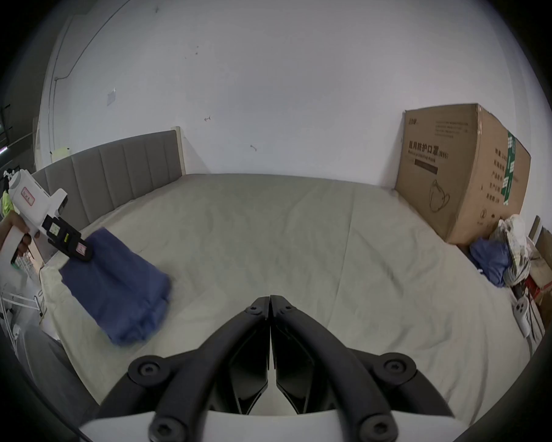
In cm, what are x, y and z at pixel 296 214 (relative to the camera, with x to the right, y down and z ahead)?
(7.0, -2.2, 57.5)

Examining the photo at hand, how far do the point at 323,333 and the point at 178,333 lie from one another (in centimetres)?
26.5

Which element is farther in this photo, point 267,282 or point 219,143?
point 219,143

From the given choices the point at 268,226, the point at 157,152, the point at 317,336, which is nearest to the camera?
the point at 317,336

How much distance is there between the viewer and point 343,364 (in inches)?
1.72

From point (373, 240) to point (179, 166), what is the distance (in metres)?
1.32

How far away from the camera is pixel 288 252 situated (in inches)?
15.85

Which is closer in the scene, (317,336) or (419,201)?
(317,336)

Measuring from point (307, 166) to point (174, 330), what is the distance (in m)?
1.03

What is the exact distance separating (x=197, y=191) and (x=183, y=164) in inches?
23.33

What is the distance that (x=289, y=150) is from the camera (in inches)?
39.77

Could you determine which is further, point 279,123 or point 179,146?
point 179,146

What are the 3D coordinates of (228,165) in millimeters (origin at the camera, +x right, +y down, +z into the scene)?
(-335, -390, 1144)

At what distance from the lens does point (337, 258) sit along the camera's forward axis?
0.38 metres

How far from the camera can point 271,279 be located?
0.33 m

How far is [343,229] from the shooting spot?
0.49 meters

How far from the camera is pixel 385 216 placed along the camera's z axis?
1.875ft

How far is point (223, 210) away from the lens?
23.78 inches

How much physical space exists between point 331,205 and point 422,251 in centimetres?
36.8

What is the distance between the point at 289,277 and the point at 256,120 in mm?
982

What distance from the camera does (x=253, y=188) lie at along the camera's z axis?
0.81 metres

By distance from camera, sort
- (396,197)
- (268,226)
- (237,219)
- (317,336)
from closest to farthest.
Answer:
(317,336) → (268,226) → (237,219) → (396,197)

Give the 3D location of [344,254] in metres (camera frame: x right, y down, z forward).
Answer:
(0.166, 0.081, 0.392)
